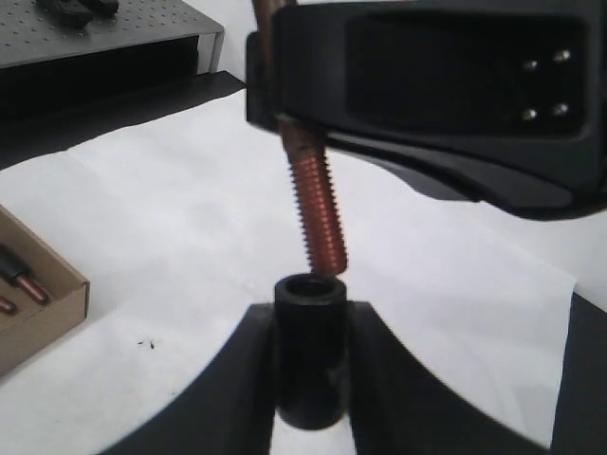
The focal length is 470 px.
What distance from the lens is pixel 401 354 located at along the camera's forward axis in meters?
0.09

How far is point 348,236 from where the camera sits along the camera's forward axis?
1.849ft

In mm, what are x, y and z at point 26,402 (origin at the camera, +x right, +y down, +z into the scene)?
(-193, 136, 329)

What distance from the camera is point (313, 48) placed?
10.2cm

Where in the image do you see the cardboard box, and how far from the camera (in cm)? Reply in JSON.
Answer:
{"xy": [44, 323], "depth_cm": 34.1}

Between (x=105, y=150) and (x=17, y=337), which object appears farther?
(x=105, y=150)

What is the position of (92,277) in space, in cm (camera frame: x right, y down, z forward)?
(-18.8, 6.2, 41.8)

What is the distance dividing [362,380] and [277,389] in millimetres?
26

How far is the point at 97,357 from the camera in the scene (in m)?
0.37

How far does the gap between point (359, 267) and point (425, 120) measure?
44.0cm

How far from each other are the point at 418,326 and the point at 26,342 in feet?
1.17

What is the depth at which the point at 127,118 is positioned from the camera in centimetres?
60.4

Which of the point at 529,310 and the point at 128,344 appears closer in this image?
the point at 128,344

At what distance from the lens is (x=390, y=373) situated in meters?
0.08

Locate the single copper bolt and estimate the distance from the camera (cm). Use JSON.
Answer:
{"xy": [319, 213], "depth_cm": 11.3}

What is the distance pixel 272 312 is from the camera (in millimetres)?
109

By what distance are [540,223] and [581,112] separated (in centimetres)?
60.1

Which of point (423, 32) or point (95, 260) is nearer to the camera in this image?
point (423, 32)

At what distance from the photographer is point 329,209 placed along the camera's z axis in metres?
0.11
